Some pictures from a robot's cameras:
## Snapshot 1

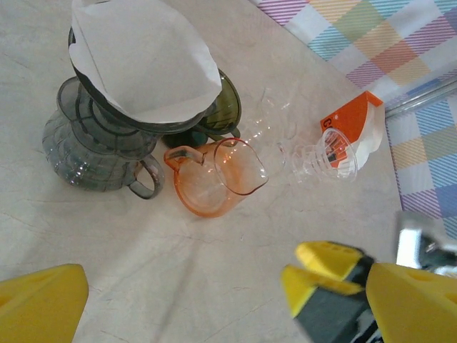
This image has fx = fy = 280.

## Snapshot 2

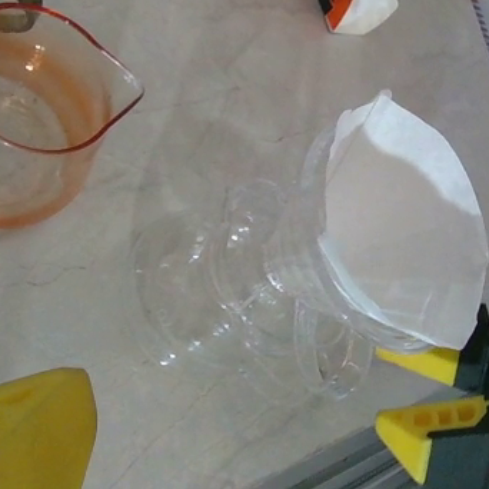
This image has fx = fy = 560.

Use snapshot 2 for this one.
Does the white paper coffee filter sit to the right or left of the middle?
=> right
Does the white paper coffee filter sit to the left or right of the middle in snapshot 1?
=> left
